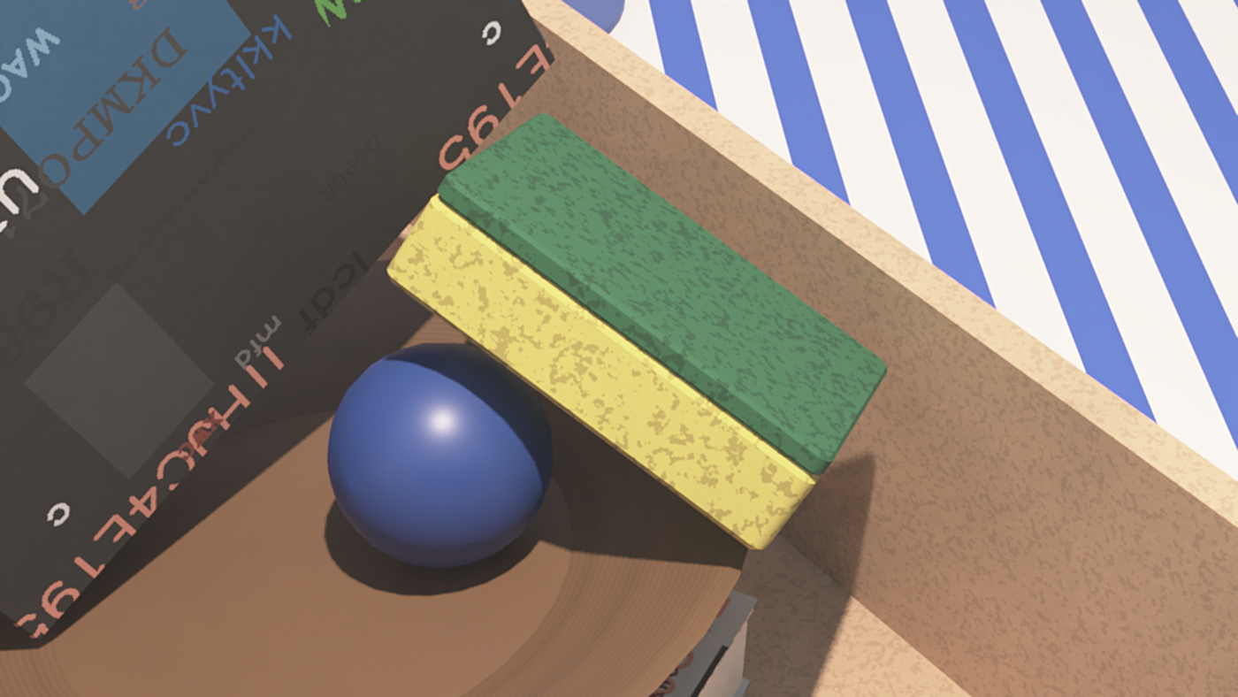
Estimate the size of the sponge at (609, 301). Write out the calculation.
Real size ≈ 10.9 cm
Endpoints: (444, 179), (829, 464)
Apparent size = sqrt((829 - 444)^2 + (464 - 179)^2) = 479 px
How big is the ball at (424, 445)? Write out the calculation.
Real size ≈ 5.5 cm
Endpoints: (348, 389), (529, 523)
Apparent size = sqrt((529 - 348)^2 + (523 - 389)^2) = 225 px
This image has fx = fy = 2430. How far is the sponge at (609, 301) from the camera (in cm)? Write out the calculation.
Depth = focal length * real size / apparent size = 2430 * 10.9 / 479 = 55.3 cm
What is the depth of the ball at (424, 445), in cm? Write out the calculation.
Depth = focal length * real size / apparent size = 2430 * 5.5 / 225 = 59.4 cm
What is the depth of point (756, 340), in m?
0.581
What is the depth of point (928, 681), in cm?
66.7
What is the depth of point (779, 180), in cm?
64.2
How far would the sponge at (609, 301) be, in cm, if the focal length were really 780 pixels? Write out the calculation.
Depth = focal length * real size / apparent size = 780 * 10.9 / 479 = 17.7 cm
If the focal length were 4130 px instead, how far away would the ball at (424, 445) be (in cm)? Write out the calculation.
Depth = focal length * real size / apparent size = 4130 * 5.5 / 225 = 101.0 cm
